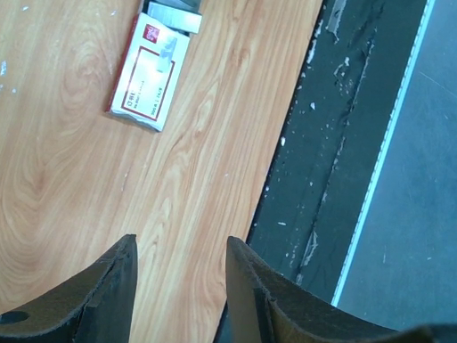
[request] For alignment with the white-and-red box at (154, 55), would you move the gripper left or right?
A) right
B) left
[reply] B
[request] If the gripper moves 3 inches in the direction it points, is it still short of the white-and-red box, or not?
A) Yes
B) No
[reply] A
